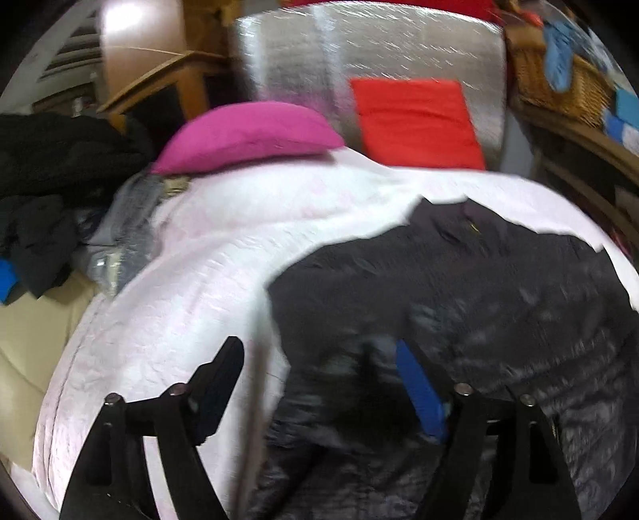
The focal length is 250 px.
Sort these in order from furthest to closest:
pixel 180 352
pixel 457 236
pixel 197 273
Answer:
pixel 197 273, pixel 457 236, pixel 180 352

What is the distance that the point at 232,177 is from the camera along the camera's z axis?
44.6 cm

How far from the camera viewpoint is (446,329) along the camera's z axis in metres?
0.16

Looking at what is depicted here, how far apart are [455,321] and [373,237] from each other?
6.71 inches

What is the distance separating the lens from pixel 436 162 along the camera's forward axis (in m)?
0.56

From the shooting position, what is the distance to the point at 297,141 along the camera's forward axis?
384mm

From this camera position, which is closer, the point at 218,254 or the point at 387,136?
the point at 218,254

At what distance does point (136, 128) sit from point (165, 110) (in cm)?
11.5

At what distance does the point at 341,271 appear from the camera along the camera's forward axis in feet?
0.86

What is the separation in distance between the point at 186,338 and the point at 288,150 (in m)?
0.36

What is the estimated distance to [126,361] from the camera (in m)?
0.23

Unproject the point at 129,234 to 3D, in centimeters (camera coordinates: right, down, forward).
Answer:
(-36.4, -7.6, 36.2)

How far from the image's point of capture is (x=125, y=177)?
1.214 ft

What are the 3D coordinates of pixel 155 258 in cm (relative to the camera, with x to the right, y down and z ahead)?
(-33.3, -3.2, 42.0)

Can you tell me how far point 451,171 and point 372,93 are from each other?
345mm

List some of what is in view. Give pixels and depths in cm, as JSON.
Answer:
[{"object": "white bedcover", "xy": [192, 280], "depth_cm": 32.8}, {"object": "dark jacket", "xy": [479, 300], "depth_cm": 17.7}, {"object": "pink pillow", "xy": [248, 132], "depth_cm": 38.1}, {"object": "red cushion", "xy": [415, 120], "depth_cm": 56.7}]

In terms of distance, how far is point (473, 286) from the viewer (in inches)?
7.68

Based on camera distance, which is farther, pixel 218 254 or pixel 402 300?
pixel 218 254
